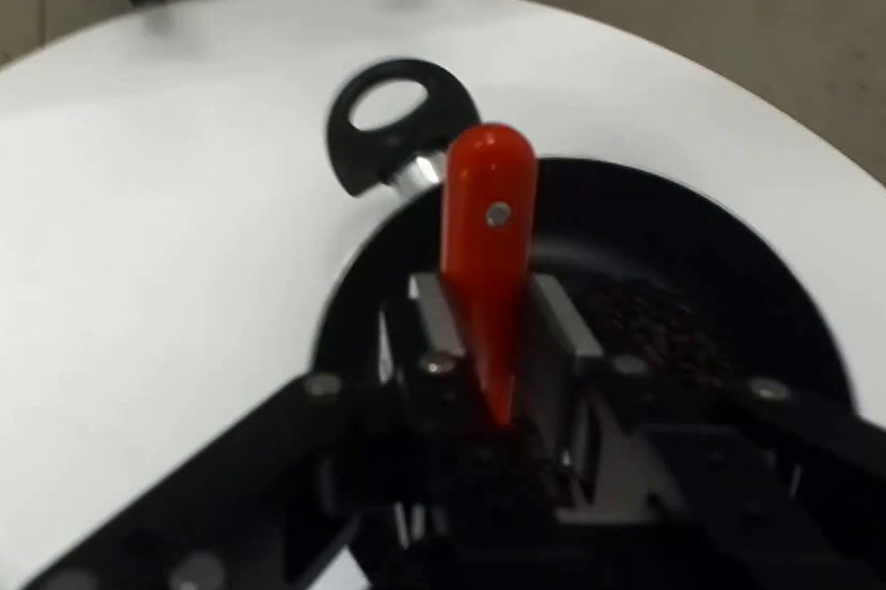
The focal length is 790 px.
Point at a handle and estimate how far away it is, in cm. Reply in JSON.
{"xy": [372, 153], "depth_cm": 41.9}
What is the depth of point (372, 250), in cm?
40.1
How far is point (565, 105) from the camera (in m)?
0.519
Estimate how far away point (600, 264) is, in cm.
47.2
